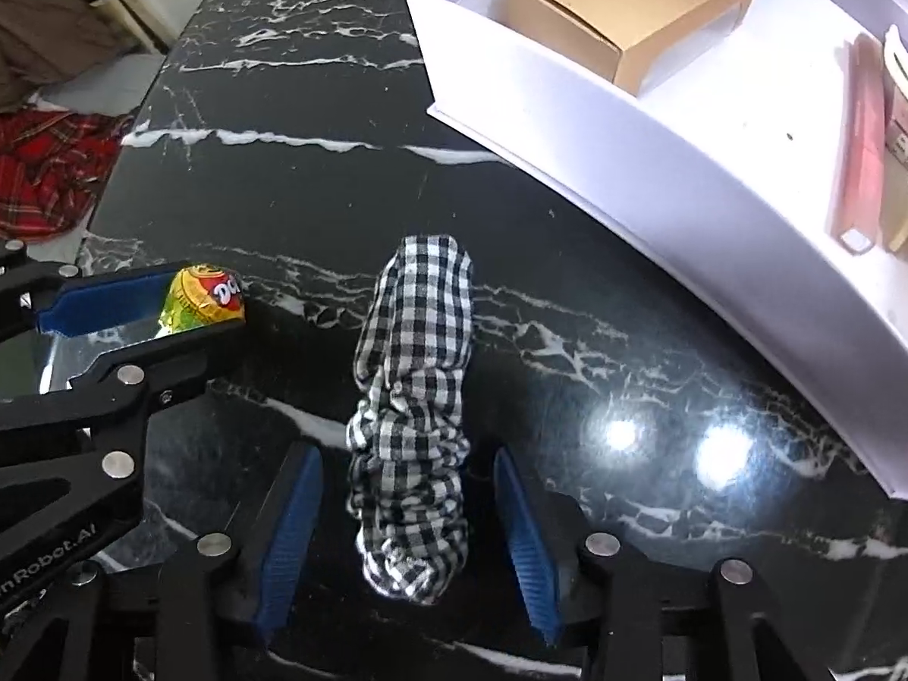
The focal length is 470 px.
**Question:** Could you tell me whether the black-and-white checked scrunchie seen at column 407, row 444 would fit into a gap 1 cm wide?
**Answer:** no

**Question:** Give the depth of the black-and-white checked scrunchie seen at column 407, row 444 relative to the camera. Report lengths in centimeters.
**Answer:** About 10.2 cm.

